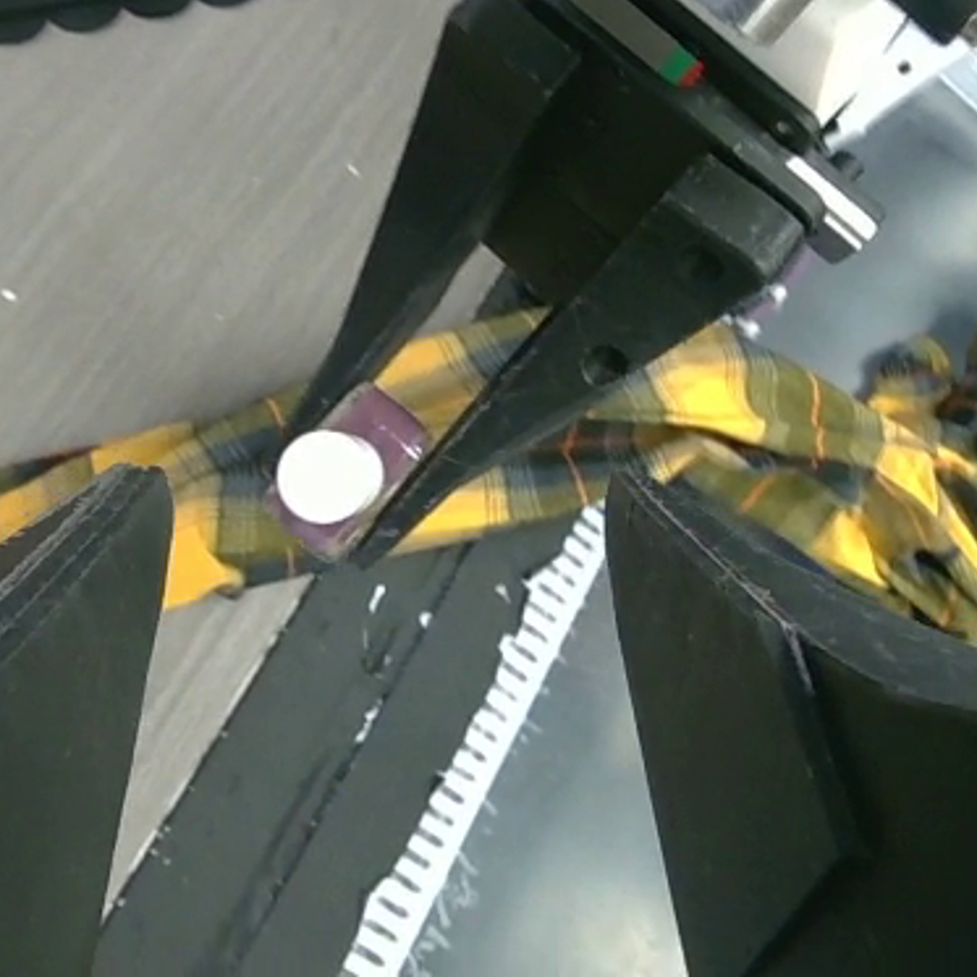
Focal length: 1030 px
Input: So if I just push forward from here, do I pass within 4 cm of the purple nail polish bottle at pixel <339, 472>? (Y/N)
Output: Y
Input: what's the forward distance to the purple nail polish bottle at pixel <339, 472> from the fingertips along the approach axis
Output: 0.014 m
